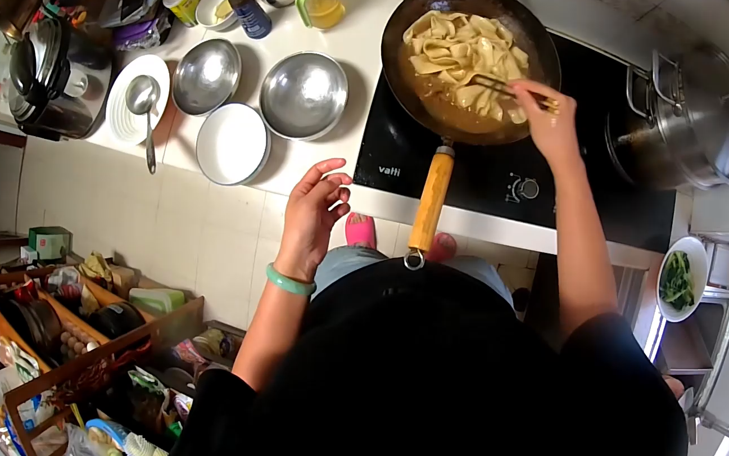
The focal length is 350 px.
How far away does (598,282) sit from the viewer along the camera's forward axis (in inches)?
14.70

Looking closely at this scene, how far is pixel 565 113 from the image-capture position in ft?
1.196

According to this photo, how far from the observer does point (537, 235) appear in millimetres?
627

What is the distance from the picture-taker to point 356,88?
67.0 centimetres

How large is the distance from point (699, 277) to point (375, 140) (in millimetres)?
867

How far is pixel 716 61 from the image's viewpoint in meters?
0.299

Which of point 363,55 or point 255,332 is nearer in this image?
point 255,332

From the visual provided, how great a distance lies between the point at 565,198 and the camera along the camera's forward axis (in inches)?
15.35

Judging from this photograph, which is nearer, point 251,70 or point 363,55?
point 251,70

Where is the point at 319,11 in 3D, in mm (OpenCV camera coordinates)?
(-109, -423, 588)

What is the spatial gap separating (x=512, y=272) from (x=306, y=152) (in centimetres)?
115.7

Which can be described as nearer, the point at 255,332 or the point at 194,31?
the point at 255,332

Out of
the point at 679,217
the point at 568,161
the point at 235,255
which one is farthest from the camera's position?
the point at 235,255

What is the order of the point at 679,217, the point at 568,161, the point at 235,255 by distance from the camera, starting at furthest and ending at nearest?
1. the point at 235,255
2. the point at 679,217
3. the point at 568,161

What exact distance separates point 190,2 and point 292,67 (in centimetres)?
33.6

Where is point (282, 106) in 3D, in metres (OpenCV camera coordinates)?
(-0.161, -0.221, 0.608)

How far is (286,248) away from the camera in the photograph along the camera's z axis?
1.312 ft

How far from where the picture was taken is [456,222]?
0.649 metres

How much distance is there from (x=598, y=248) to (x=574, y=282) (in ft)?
0.184

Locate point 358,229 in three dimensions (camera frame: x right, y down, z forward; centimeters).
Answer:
(-2.5, 0.8, 142.1)

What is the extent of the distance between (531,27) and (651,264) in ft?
2.062

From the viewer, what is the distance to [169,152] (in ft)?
2.288

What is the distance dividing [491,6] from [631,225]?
0.603m
